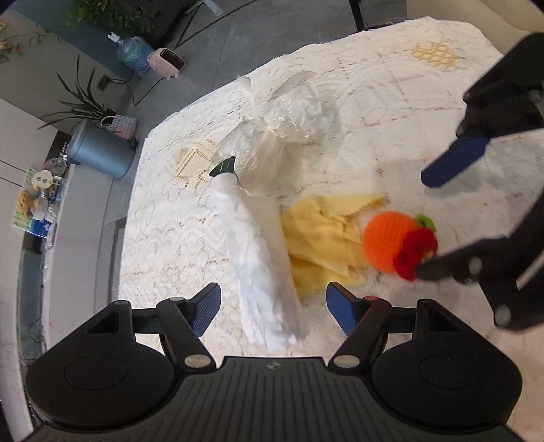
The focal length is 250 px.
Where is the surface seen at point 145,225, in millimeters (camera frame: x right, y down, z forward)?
(-216, -1, 392)

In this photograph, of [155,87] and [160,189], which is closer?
[160,189]

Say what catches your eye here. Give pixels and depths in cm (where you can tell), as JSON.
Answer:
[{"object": "water bottle", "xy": [134, 56]}, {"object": "red flower", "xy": [418, 245]}, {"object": "crumpled clear plastic bag", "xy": [282, 129]}, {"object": "lace tablecloth", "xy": [170, 238]}, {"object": "yellow cloth", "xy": [323, 238]}, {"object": "blue bin", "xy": [99, 150], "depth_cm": 111.6}]

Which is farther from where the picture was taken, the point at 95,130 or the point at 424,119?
the point at 95,130

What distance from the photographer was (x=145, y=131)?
4.283ft

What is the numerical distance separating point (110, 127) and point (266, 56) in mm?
1056

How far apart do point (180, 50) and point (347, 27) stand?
1.421 m

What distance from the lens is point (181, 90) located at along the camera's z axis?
1.204 meters

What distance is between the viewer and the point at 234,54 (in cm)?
103.4

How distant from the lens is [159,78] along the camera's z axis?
152.1cm

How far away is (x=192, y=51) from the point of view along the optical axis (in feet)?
4.495

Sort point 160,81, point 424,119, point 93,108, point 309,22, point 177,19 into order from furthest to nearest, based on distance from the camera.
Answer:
point 177,19 → point 160,81 → point 93,108 → point 309,22 → point 424,119

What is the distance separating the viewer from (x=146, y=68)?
1715mm

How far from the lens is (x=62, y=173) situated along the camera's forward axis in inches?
45.36

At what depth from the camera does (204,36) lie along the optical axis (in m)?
1.375

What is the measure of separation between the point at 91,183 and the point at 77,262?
1.582 feet

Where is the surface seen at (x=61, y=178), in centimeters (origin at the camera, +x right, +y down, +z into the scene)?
(-130.3, -29.7, 113.2)

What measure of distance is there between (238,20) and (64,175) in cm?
145.4
